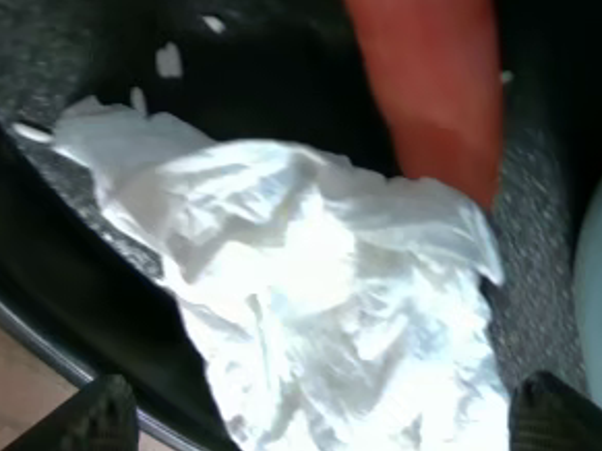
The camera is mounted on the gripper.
Tell which is farther away: the spot at (44, 185) or the spot at (207, 220). Tell me briefly.
Looks like the spot at (44, 185).
Need depth of the spot at (269, 174) from the camera. Tell me briefly.
Looks like 107 mm.
Pick the farther one: the spot at (394, 19) or the spot at (265, 48). Answer in a sentence.
The spot at (265, 48) is deeper.
How far does the camera sit from the spot at (474, 400)? Answer in a sentence.
It's roughly 116 mm from the lens.
Now find how far the spot at (565, 197) is from the spot at (394, 19). Tell me briefly.
Looks like 58 mm.
Find the depth of the spot at (565, 197). Answer in a sentence.
The camera is 133 mm from the spot at (565, 197).
